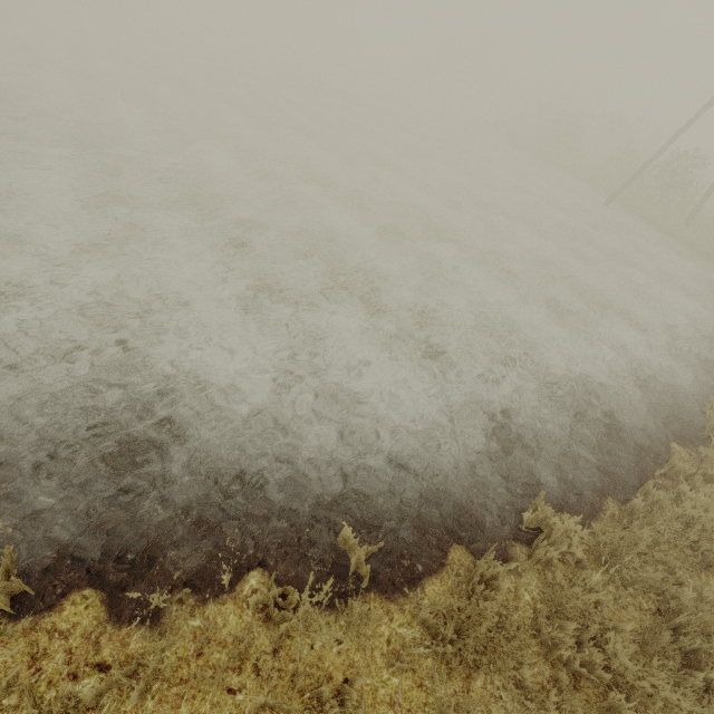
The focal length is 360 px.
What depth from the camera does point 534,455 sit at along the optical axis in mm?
5293

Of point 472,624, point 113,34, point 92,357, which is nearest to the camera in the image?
point 472,624

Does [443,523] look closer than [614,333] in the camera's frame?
Yes

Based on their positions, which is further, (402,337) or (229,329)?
(402,337)

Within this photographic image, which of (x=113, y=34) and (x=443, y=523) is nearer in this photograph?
(x=443, y=523)

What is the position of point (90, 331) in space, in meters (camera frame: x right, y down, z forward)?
(-4.09, -0.39, 5.48)

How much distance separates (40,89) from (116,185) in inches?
428

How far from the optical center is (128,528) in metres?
3.53

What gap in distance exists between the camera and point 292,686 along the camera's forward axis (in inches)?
113

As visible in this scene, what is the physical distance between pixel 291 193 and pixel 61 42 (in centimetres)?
2768

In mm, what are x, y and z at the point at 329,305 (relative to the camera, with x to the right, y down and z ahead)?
(-564, -1071, 7367)

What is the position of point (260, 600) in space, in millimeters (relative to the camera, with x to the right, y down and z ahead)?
(-864, 2182, 3195)

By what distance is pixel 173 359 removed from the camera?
539cm

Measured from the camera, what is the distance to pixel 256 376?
547 cm

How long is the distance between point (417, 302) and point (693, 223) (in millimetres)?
19247

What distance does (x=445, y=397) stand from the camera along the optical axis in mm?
5926

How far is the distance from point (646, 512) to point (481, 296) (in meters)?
5.74

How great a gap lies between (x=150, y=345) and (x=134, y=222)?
449 cm

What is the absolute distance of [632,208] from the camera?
65.6 feet

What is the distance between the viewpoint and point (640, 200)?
64.2 ft

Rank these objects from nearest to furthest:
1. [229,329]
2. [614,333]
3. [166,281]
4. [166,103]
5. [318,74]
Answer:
[229,329] → [166,281] → [614,333] → [166,103] → [318,74]
